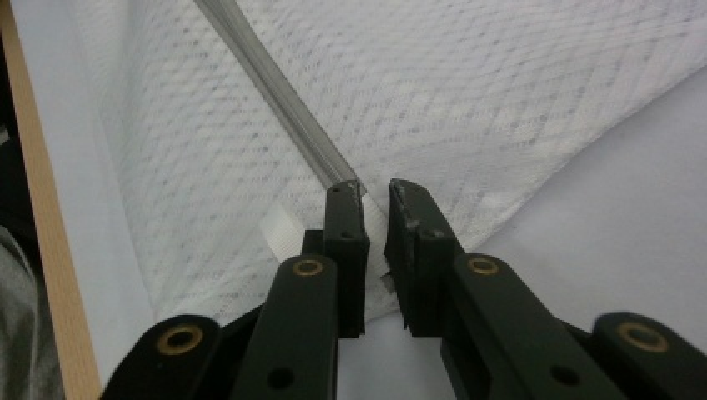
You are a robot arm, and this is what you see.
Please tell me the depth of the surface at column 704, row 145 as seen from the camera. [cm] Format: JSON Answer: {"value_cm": 10.3}
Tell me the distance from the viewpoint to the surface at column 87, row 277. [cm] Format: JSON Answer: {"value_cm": 14.0}
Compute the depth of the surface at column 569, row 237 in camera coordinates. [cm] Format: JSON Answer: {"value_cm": 10.2}
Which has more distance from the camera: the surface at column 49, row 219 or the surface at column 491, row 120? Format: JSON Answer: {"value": "surface at column 49, row 219"}
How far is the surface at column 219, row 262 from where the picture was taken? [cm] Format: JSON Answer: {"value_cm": 10.3}
